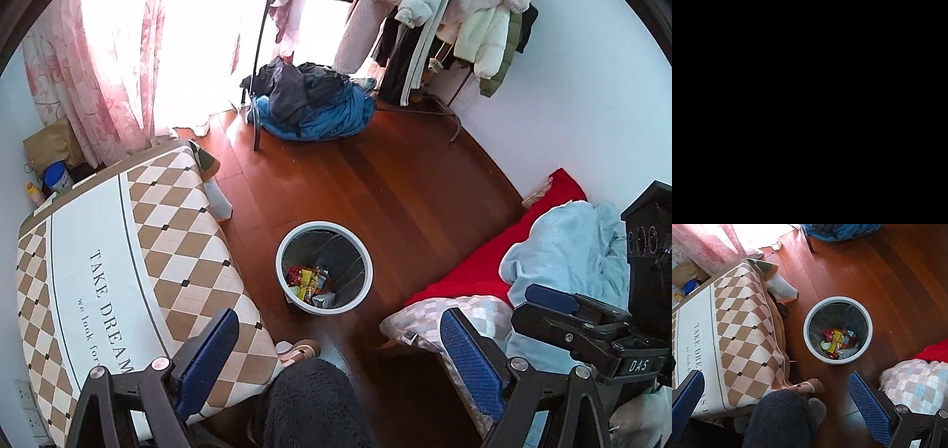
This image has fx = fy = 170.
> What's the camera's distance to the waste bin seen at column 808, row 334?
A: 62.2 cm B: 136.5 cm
A
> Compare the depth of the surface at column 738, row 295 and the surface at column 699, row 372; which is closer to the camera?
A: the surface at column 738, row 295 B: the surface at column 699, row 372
B
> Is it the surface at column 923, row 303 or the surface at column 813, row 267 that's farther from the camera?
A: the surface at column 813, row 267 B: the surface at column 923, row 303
A
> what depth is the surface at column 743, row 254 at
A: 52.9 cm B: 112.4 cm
B
